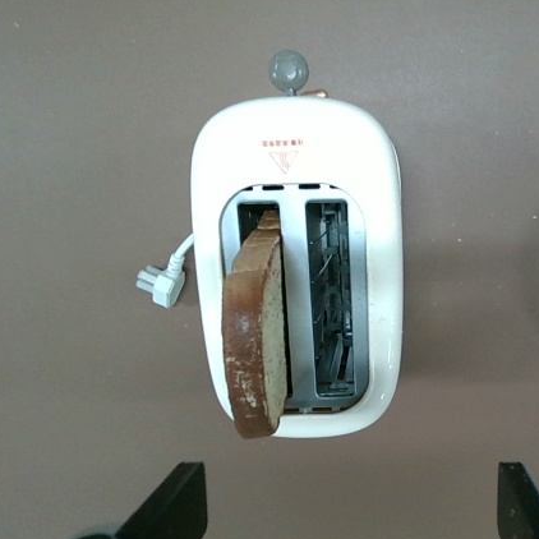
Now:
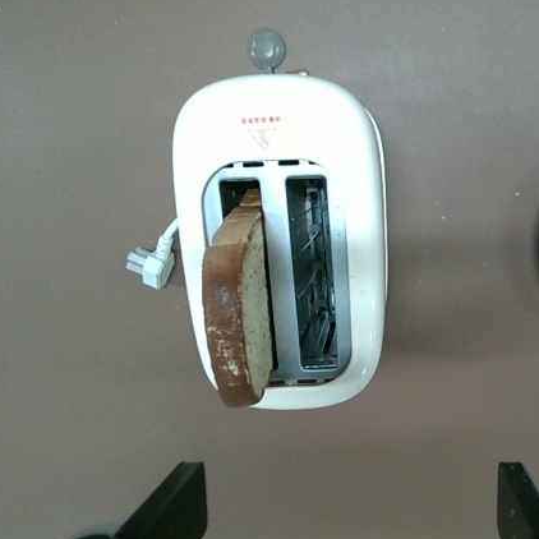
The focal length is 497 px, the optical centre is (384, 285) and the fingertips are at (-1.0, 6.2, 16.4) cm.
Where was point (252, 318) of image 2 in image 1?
[270, 346]
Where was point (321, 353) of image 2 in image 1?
[335, 378]
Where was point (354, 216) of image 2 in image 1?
[374, 242]
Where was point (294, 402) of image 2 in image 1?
[309, 431]
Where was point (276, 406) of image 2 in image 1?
[290, 434]
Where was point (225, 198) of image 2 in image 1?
[242, 220]
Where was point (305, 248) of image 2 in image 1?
[322, 271]
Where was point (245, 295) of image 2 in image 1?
[265, 324]
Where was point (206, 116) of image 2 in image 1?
[227, 138]
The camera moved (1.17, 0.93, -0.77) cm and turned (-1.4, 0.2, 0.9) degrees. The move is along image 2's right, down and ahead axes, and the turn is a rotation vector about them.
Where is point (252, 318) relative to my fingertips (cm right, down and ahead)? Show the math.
Match in image 1: (270, 346)
Lens distortion: small
Without the rotation = (270, 346) rotated by (1.4, -0.2, -0.9) degrees = (269, 336)
Shift in y = 336 - 318 = 18 px
Pixels from centre = 336 - 285 = 51 px
Depth = (focal length * move down - pixels from centre * move ahead) / shift = (497 * 0.93 - 51 * (-0.77)) / 18 = (462.21 - (-39.27)) / 18 = 501.48 / 18 = 27.9 cm
Right of the camera = (x - centre x) * depth / focal length = (252 - 384) * 27.9 / 497 = -7.4 cm
Down from the camera = (y - centre y) * depth / focal length = (318 - 285) * 27.9 / 497 = 1.9 cm
From the fingertips = (right, down, depth) - fingertips = (-7.4, 1.9, 27.9) - (-1.0, 6.2, 16.4) = (-6.4, -4.3, 11.5) cm
Would closing now pinch that exact spot? no
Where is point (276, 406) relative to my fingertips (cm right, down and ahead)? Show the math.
Match in image 1: (290, 434)
Lens distortion: small
Without the rotation = (290, 434) rotated by (1.4, -0.2, -0.9) degrees = (291, 422)
Shift in y = 422 - 406 = 16 px
Pixels from centre = 422 - 285 = 137 px
Depth = (focal length * move down - pixels from centre * move ahead) / shift = (497 * 0.93 - 137 * (-0.77)) / 16 = (462.21 - (-105.49)) / 16 = 567.7 / 16 = 35.5 cm
Right of the camera = (x - centre x) * depth / focal length = (276 - 384) * 35.5 / 497 = -7.7 cm
Down from the camera = (y - centre y) * depth / focal length = (406 - 285) * 35.5 / 497 = 8.6 cm
From the fingertips = (right, down, depth) - fingertips = (-7.7, 8.6, 35.5) - (-1.0, 6.2, 16.4) = (-6.7, 2.4, 19.1) cm
Would closing now pinch that exact spot? no
